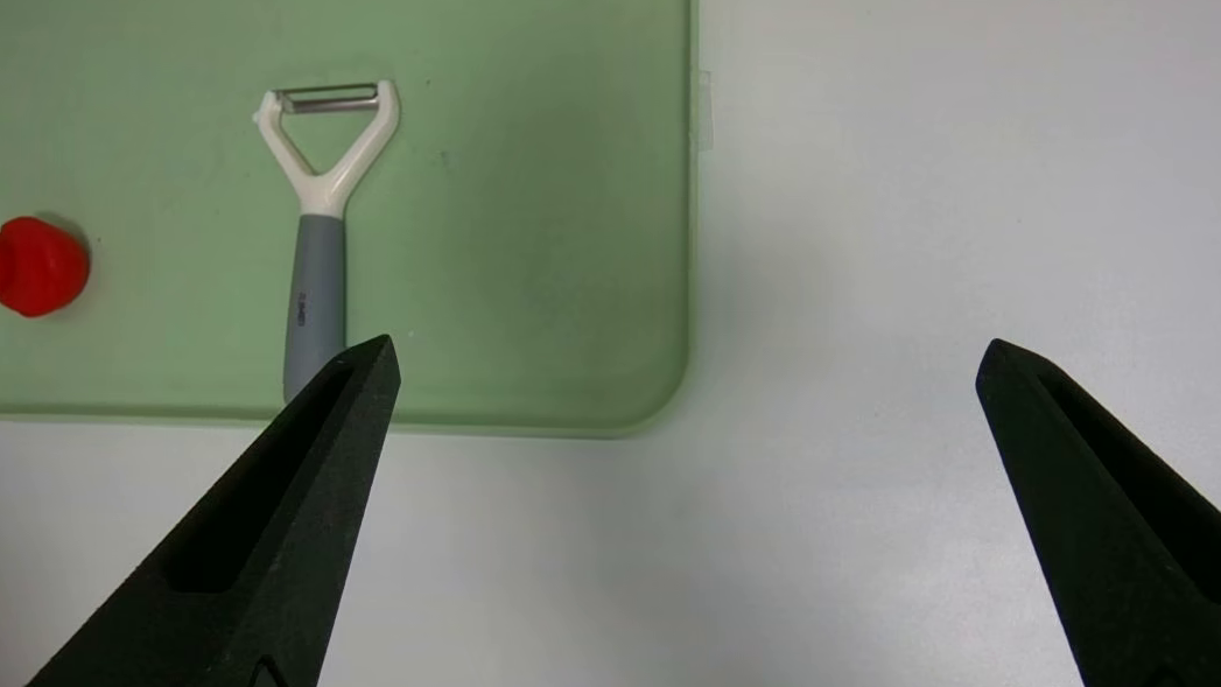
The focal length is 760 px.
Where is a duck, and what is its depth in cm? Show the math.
Pixel: (16, 268)
Edges: (0, 302), (34, 217)
Apparent size = sqrt((34 - 0)**2 + (302 - 217)**2) = 92 px
Physical size ~ 4.2 cm
Depth = focal length * physical size / apparent size = 760 * 4.2 / 92 = 34.7 cm
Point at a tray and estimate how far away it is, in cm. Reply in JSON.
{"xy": [544, 208], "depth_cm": 30.7}
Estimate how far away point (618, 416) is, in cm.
30.4
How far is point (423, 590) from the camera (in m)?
0.328
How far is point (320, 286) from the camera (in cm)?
31.4
